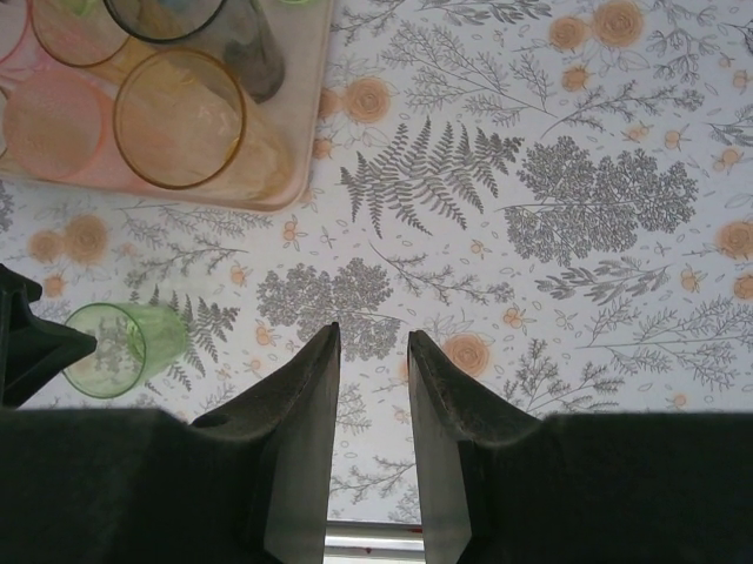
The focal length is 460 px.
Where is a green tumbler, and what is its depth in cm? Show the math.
Location: (124, 367)
Opposite edges: (125, 303), (125, 391)
Size in the image = 391 − 303 = 88 px
Physical size ≈ 7.4 cm
Distance from the camera = focal length × physical size / size in the image = 460 × 7.4 / 88 = 38.7 cm
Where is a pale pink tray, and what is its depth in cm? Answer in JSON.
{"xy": [299, 24], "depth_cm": 40.1}
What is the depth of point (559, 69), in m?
0.38
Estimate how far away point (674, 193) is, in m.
0.38
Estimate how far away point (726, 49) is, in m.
0.37
